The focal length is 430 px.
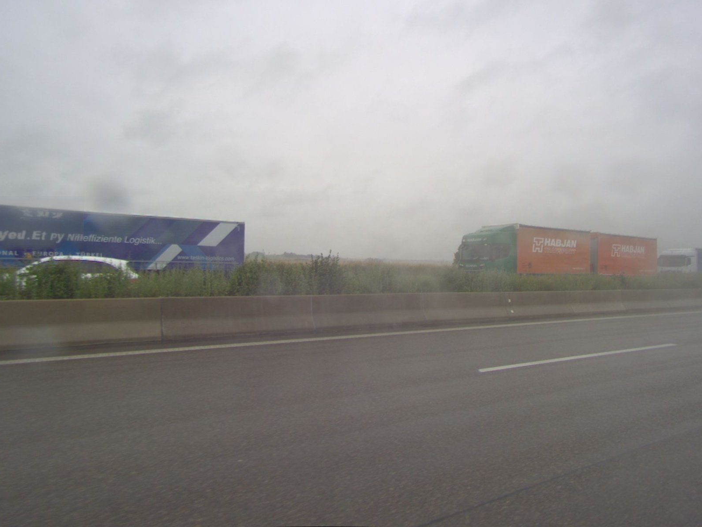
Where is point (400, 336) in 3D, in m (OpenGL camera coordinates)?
(1.09, -1.54, -9.60)

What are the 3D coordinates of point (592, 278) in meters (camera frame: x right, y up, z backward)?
(9.83, -0.60, -18.26)

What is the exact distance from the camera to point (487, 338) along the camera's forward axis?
366 inches

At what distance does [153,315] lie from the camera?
28.4ft

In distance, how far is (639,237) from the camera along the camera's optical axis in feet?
110

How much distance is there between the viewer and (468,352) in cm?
774

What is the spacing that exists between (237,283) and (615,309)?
1500cm

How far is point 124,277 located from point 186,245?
15385 mm

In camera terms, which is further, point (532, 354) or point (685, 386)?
point (532, 354)

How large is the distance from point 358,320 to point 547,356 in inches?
189

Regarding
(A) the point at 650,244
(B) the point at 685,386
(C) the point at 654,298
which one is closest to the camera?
(B) the point at 685,386

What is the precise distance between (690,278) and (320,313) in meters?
20.6

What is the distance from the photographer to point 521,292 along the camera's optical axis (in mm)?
14970

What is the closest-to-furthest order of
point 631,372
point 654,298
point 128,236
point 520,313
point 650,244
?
point 631,372 < point 520,313 < point 654,298 < point 128,236 < point 650,244

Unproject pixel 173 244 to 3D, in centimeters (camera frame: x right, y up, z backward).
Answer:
(-980, 98, -2333)

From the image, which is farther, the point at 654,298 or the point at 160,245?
the point at 160,245

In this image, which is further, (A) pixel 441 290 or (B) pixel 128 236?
(B) pixel 128 236

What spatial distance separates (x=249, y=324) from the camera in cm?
966

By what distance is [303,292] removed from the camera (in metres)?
10.8

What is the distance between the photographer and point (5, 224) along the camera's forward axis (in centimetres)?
1917

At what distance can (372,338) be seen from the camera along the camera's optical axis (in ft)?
29.6

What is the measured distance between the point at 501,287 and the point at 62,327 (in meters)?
12.7

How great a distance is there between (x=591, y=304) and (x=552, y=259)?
11395mm
